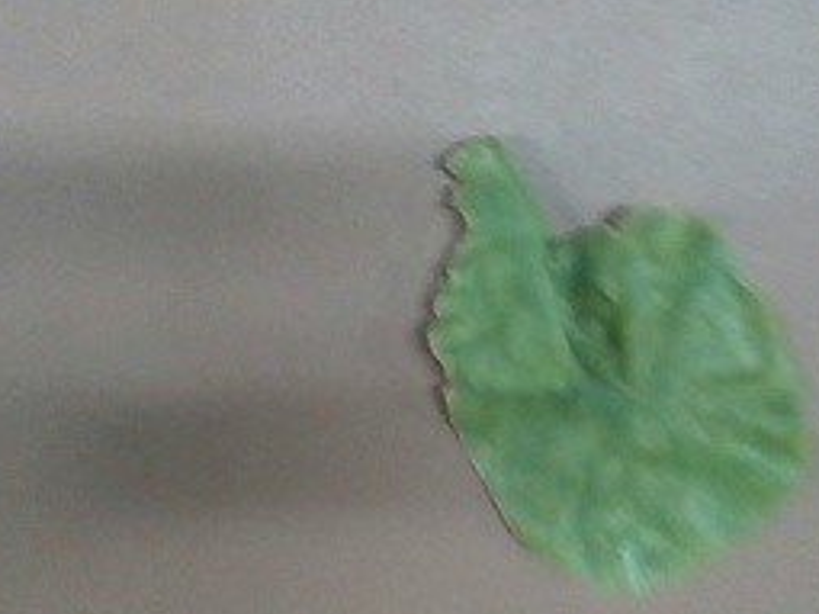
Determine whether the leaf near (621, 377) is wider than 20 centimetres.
no
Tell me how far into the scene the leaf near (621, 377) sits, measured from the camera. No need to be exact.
37 centimetres
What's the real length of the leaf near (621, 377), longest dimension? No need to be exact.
14 centimetres
